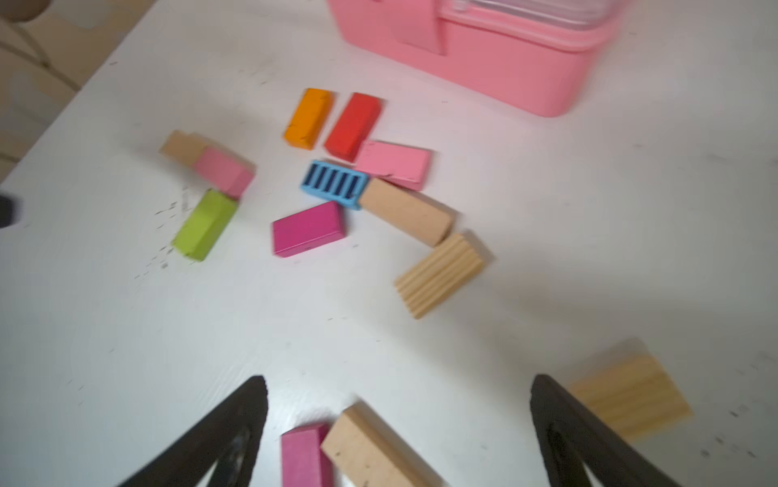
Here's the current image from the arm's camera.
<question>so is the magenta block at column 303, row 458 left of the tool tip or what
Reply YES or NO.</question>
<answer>YES</answer>
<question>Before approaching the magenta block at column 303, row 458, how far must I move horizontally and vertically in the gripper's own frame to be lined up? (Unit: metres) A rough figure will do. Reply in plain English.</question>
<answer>The gripper should go 0.06 m left and 0.11 m down.</answer>
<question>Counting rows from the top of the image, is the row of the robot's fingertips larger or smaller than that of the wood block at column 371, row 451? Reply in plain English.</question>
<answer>The row number is smaller for the robot's fingertips.</answer>
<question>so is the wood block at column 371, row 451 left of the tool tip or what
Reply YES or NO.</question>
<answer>YES</answer>
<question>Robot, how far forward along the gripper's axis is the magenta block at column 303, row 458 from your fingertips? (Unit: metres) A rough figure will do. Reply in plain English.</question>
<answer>Roughly 0.04 m ahead of the tips.</answer>
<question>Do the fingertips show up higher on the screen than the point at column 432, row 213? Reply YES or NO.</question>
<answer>NO.</answer>
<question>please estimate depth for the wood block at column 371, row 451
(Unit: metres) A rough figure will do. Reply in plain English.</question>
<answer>0.17 m.</answer>
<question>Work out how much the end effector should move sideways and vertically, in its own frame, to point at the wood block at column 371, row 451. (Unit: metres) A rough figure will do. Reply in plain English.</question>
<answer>Aligning the claw with the wood block at column 371, row 451 in the tool frame takes 0.02 m left and 0.10 m down.</answer>
